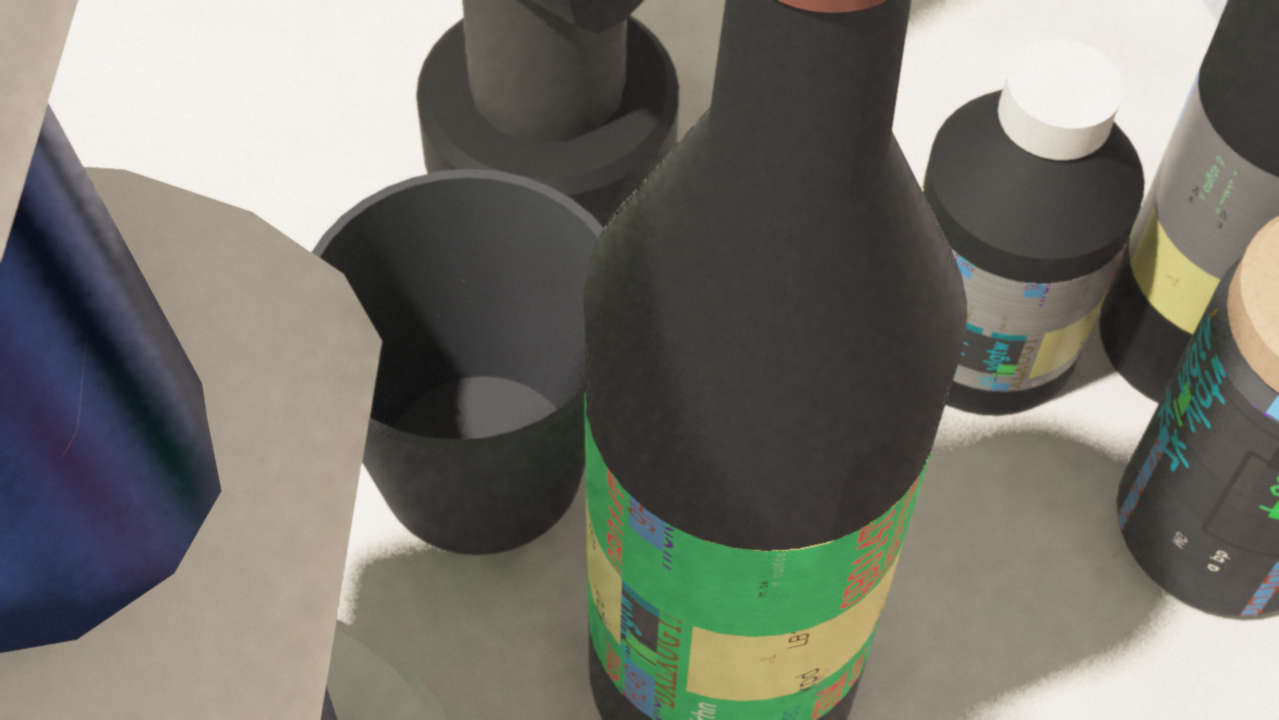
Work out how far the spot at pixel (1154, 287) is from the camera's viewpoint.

53.9 cm

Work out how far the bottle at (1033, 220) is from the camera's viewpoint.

49.4 cm

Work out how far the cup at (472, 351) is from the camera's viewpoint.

55.9 cm

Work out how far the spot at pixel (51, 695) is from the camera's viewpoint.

27.2 cm

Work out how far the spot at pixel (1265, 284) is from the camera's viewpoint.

44.5 cm

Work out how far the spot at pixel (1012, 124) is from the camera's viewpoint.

48.5 cm

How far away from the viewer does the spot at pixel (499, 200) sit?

51.1 cm

